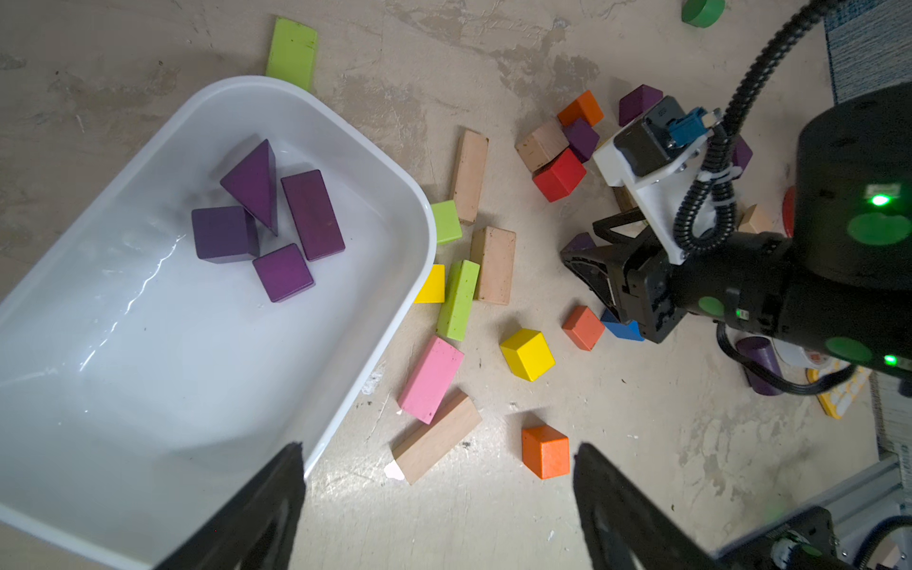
Question: If this photo were rotated 90 degrees clockwise, would the yellow cube at x=528, y=355 be above or below the wedge?
Answer: Below

Question: If the wrist camera rolled 180 degrees about its lens axis, on which side of the yellow cube at x=528, y=355 would the wedge appear, right or left?
Answer: Right

